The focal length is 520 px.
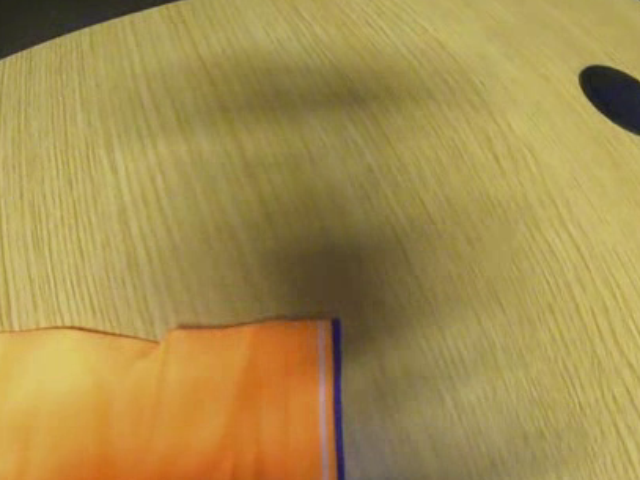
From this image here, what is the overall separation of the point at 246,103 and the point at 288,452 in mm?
144

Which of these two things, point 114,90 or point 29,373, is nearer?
point 29,373

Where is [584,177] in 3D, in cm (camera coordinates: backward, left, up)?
(-18.1, -10.4, 3.2)

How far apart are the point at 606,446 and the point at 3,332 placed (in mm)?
199

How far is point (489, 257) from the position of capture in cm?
16.0

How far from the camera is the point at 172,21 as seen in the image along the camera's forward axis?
0.222 meters

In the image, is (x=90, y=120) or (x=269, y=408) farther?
(x=90, y=120)

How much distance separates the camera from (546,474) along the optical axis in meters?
0.124

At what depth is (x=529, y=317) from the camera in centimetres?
15.0

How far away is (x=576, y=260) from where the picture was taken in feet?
0.529

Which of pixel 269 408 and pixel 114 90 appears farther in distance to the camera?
pixel 114 90

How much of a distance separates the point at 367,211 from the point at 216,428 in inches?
3.59

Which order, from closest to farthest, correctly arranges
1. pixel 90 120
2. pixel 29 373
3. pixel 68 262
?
pixel 29 373
pixel 68 262
pixel 90 120

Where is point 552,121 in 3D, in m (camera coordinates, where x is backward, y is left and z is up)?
(-0.195, -0.098, 0.060)

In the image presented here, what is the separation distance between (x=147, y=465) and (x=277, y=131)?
136 millimetres

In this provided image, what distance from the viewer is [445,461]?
0.126m

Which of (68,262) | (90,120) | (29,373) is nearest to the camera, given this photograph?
(29,373)

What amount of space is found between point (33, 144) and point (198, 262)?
0.326ft

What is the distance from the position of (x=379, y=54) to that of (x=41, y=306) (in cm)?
17.7

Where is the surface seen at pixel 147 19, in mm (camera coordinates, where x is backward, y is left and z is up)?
(-224, 82, 130)

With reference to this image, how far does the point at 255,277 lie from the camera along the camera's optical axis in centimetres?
15.4

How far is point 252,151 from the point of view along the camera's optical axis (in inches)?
7.05

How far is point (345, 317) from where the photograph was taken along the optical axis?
149 millimetres
